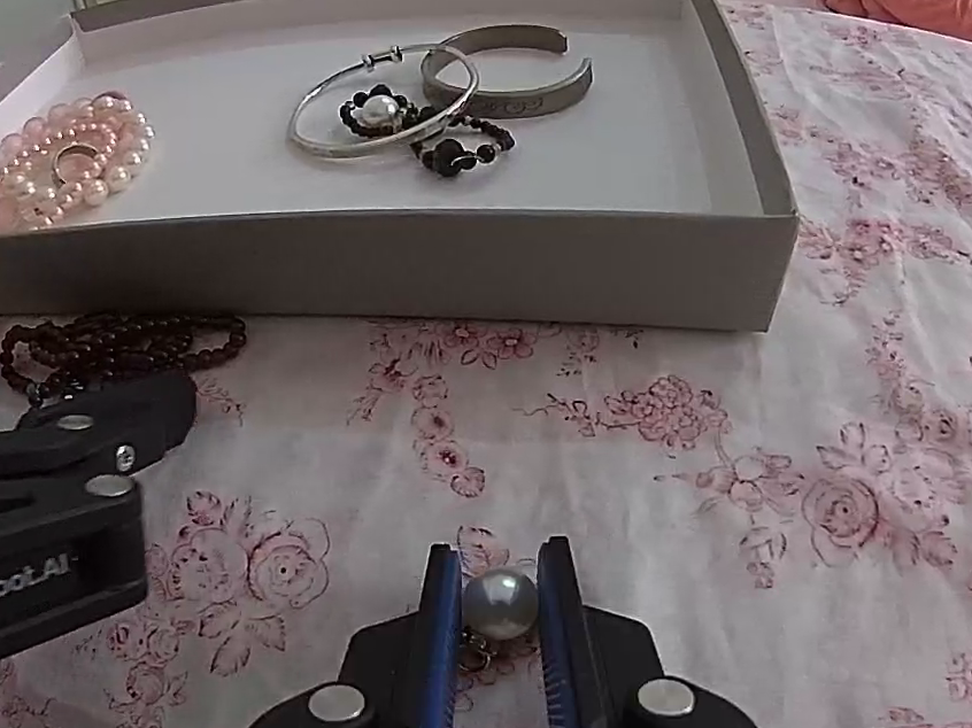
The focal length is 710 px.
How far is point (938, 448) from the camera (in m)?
0.141
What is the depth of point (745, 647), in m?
0.118
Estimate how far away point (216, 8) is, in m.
0.302
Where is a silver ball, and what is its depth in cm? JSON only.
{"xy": [498, 603], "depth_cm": 11.8}
